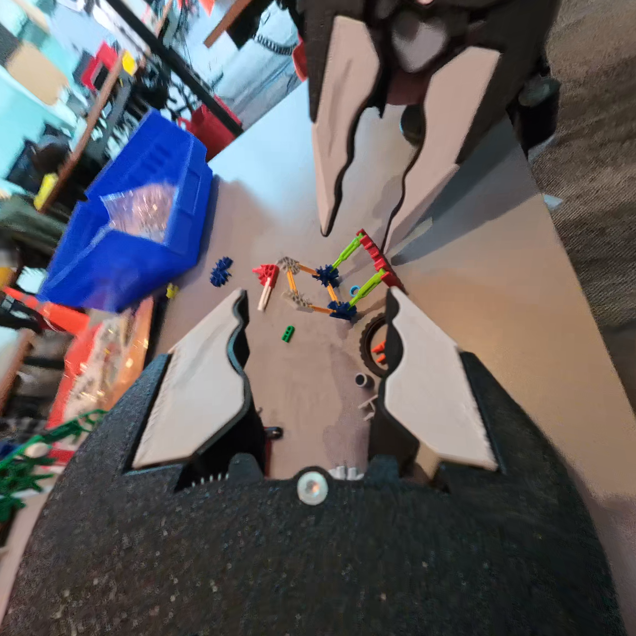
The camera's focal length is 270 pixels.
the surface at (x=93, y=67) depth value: 1940mm
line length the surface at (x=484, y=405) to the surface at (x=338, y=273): 148mm
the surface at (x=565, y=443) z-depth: 115mm
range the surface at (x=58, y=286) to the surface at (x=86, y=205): 217mm
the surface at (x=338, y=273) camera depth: 204mm
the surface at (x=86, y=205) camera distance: 509mm
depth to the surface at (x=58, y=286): 389mm
